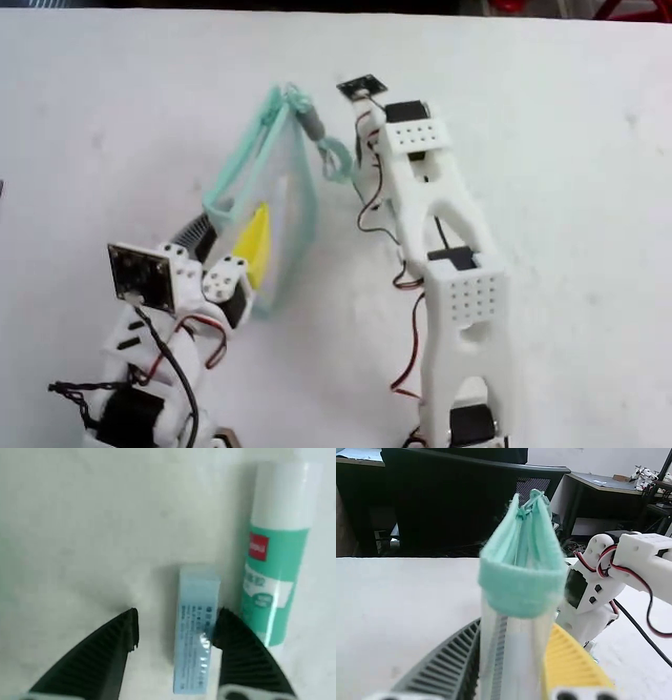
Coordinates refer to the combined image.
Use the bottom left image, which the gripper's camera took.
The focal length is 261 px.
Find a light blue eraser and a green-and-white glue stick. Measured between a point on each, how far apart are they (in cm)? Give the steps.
Light blue eraser: pixel (196, 630), depth ≈ 14.0 cm
Green-and-white glue stick: pixel (275, 560), depth ≈ 12.1 cm
Gap across the image ≈ 4.8 cm
Depth gap = 14.0 − 12.1 = 1.9 cm
Distance = √(gap across the image² + depth gap²) = √(4.8² + 1.9²) = 5.2 cm
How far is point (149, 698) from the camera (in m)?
0.190
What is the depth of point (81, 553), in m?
0.149
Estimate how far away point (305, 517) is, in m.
0.114
